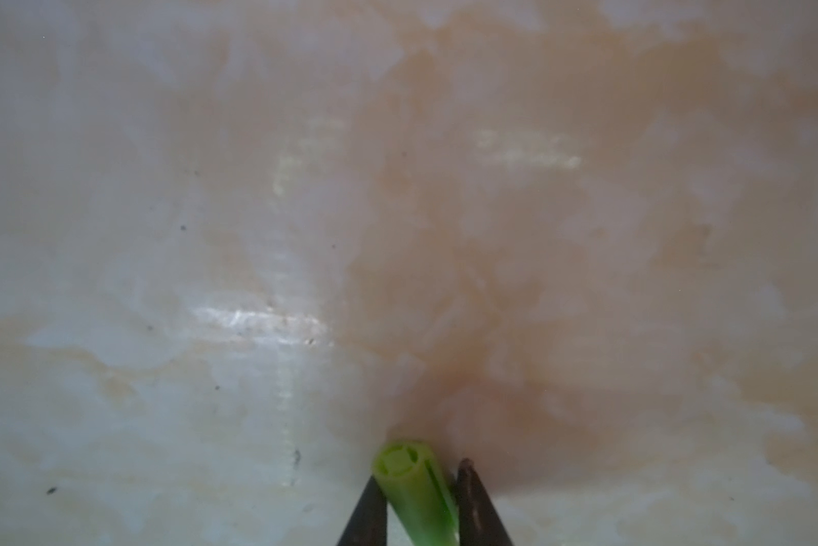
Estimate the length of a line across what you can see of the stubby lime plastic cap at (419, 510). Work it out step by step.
True span ≈ 1.5 cm
Endpoints: (401, 521), (450, 492)
Span in the image = √((450 - 401)² + (521 - 492)²) = 57 px
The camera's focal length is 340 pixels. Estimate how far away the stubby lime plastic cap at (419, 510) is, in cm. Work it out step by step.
Distance from the camera = focal length × true span / span in the image = 340 × 1.5 / 57 = 8.9 cm
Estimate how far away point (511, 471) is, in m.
0.094
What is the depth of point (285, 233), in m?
0.068
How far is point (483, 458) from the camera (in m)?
0.092
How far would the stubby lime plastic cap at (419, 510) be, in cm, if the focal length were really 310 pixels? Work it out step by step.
Distance from the camera = focal length × true span / span in the image = 310 × 1.5 / 57 = 8.2 cm
